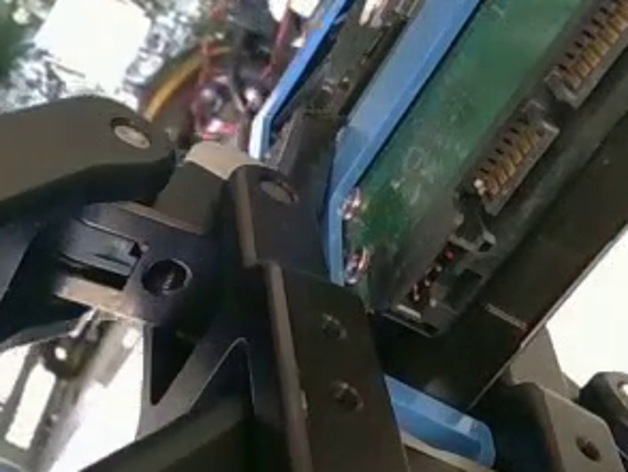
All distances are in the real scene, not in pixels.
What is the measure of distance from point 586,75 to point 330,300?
3.8 cm

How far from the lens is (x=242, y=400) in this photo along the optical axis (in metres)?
0.085

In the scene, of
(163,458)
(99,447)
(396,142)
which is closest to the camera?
(163,458)

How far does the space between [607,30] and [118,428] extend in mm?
340

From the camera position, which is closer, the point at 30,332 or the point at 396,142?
the point at 30,332

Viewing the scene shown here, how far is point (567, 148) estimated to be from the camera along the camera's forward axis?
94 mm

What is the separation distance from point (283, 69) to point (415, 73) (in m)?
0.283

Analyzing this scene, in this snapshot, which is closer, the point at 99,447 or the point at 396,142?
the point at 396,142

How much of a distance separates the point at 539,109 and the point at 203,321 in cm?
4.9

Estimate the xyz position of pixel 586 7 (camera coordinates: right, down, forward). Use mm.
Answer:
(30, -25, 92)

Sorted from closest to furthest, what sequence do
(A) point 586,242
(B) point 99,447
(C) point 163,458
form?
(C) point 163,458, (A) point 586,242, (B) point 99,447

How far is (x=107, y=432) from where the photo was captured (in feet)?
1.279

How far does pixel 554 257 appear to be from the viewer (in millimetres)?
99

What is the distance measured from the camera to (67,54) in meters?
0.446

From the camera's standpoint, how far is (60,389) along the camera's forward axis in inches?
19.79

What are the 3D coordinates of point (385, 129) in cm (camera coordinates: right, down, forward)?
(1.0, -1.6, 12.2)

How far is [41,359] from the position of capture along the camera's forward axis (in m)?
0.519

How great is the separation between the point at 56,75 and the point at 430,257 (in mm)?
394

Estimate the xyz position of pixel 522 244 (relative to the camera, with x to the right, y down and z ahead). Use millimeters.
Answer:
(25, 1, 99)

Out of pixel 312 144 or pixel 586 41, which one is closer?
pixel 586 41

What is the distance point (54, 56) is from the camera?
1.471 ft

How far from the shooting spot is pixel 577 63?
3.66 inches

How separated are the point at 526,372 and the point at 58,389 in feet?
1.436
